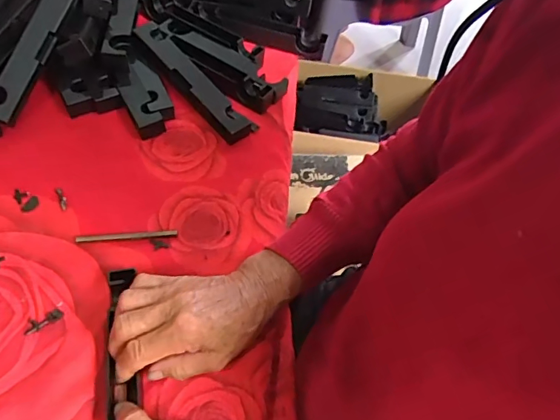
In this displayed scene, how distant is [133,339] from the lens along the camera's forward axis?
0.359 metres

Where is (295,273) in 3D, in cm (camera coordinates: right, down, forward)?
(1.3, 5.3, 40.3)

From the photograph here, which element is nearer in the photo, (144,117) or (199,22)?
(144,117)

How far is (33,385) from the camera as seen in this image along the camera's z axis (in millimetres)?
378

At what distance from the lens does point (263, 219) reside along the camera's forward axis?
50.3 cm

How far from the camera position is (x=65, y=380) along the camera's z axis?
1.253 ft

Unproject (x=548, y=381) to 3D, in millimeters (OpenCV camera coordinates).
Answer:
(105, 67, 193)

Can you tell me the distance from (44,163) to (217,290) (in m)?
0.272

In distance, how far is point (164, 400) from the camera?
386 mm

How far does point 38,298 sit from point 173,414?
0.538 feet

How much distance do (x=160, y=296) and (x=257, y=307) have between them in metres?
0.077

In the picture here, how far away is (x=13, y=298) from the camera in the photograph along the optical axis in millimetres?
426

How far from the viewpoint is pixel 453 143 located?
0.987ft

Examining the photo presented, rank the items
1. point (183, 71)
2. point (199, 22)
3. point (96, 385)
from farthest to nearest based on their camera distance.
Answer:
point (199, 22) > point (183, 71) > point (96, 385)

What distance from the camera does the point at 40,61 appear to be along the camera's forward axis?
21.12 inches

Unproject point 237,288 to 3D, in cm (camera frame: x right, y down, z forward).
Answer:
(-3.5, 6.4, 39.2)

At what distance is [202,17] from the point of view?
2.138 ft

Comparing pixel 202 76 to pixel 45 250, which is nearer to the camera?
pixel 45 250

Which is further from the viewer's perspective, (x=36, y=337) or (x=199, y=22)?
(x=199, y=22)

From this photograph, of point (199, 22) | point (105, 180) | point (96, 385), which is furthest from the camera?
point (199, 22)

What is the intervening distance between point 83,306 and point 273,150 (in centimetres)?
26.7

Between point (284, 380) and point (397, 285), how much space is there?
8.53 inches

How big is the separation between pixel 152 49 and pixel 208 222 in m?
0.242
